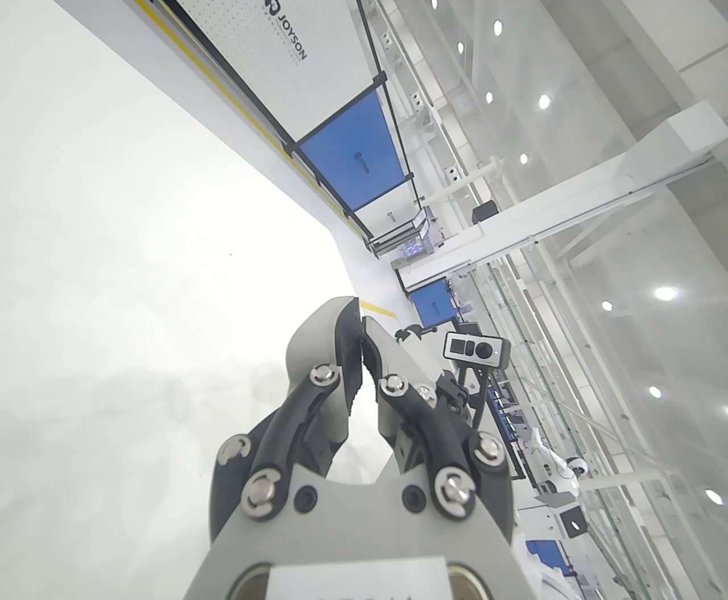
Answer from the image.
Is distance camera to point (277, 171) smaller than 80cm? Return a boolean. false
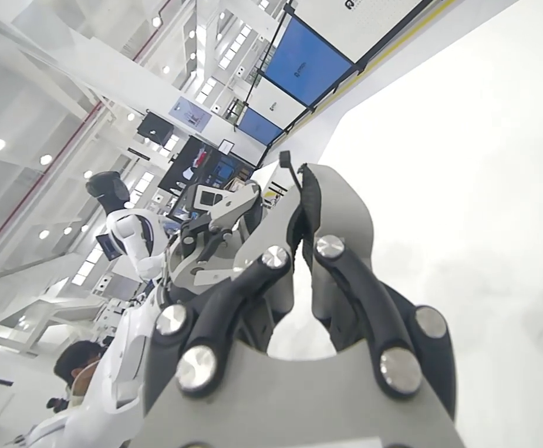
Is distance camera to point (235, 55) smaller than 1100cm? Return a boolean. true
